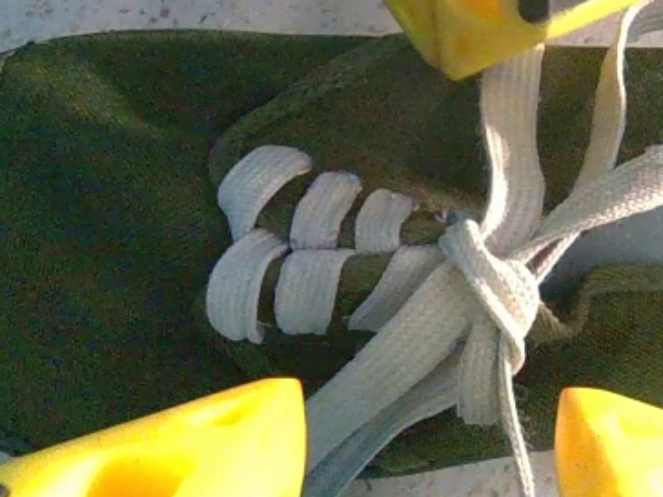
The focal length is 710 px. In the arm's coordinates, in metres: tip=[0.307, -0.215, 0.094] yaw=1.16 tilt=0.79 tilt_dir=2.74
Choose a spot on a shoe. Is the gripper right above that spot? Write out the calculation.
Shoe: at (33, 230)
Going straight down, the gripper lands at: (433, 421)
Error right in the image ≈ -0.085 m
Error up in the image ≈ 0.037 m
Image right, in the arm's axes = (cos(yaw), sin(yaw)) = (cos(1.16), sin(1.16)) = (0.399, 0.917)
Image up, in the arm's axes = (-sin(yaw), cos(yaw)) = (-0.917, 0.399)
Move = error right * image right + error up * image up = -0.085 * (0.399, 0.917) + 0.037 * (-0.917, 0.399) = (-0.068, -0.063) m
New position = tip + move = (0.307, -0.215) + (-0.068, -0.063) = (0.239, -0.278) m
Length of the move = sqrt((-0.068)^2 + (-0.063)^2) = 0.093 m
Lined up (within 0.02 m)? 0.093 >= 0.02, so no
